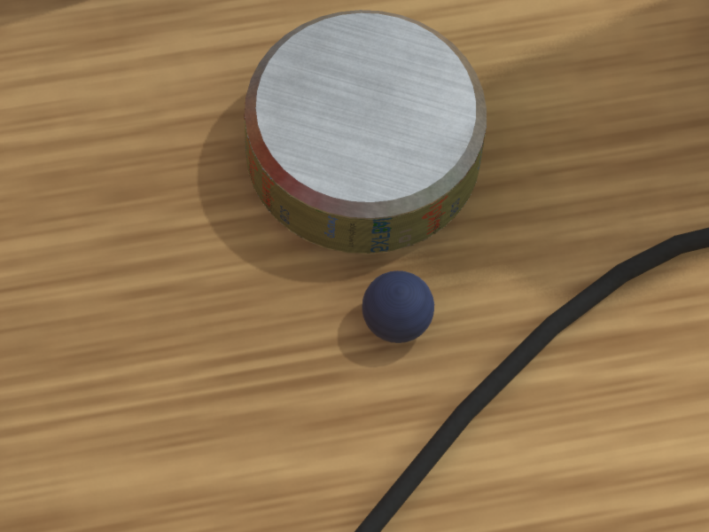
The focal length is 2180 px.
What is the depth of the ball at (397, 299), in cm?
72.7
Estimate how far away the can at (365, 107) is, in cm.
78.6
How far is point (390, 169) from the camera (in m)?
0.748
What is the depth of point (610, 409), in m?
0.748
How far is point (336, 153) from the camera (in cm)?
75.0
